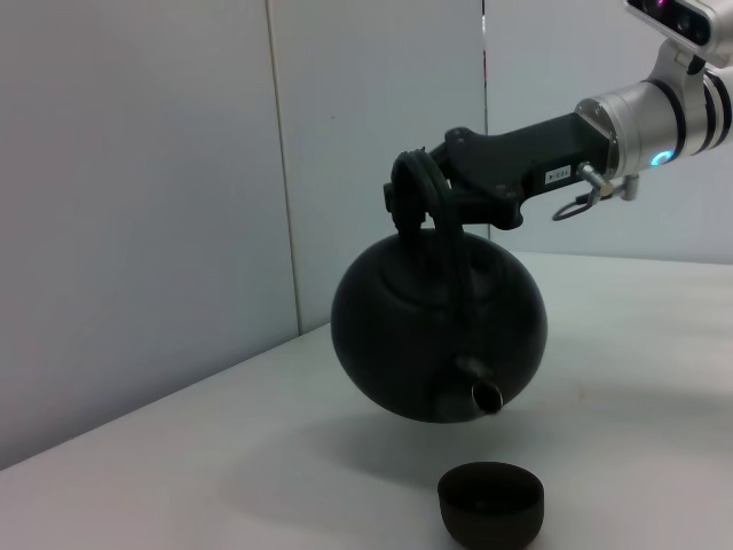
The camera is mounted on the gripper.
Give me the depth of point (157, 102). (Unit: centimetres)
53.8 centimetres

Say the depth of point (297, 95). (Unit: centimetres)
65.5 centimetres

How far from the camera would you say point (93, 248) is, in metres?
0.510 metres

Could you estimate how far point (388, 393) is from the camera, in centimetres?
37.6 centimetres

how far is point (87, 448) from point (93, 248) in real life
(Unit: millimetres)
142 millimetres

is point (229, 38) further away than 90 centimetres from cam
no

